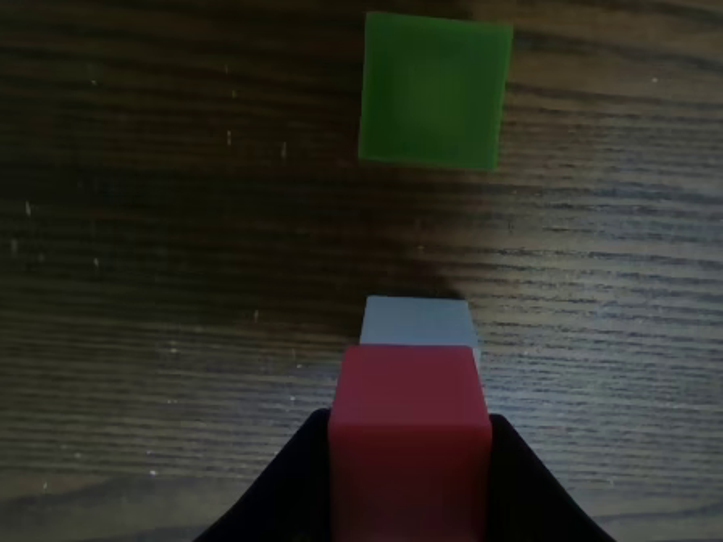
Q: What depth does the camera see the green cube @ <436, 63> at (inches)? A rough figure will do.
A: 4
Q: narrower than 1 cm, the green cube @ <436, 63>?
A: no
